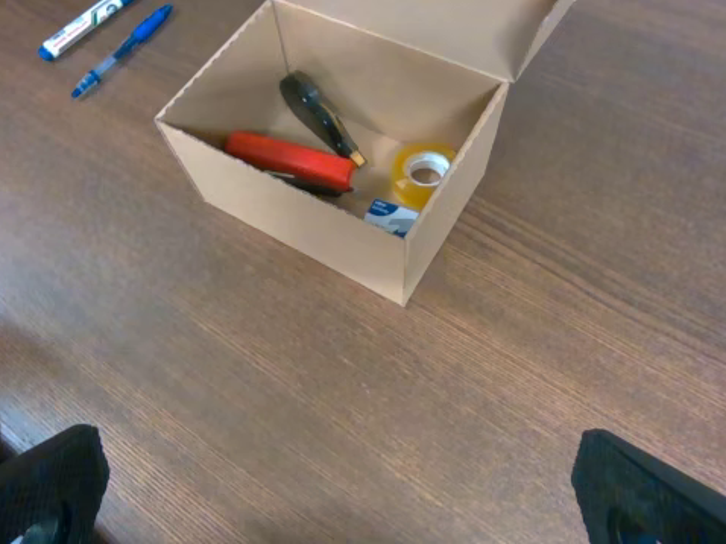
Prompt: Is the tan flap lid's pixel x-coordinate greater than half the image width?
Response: yes

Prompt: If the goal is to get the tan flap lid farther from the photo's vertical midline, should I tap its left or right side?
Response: left

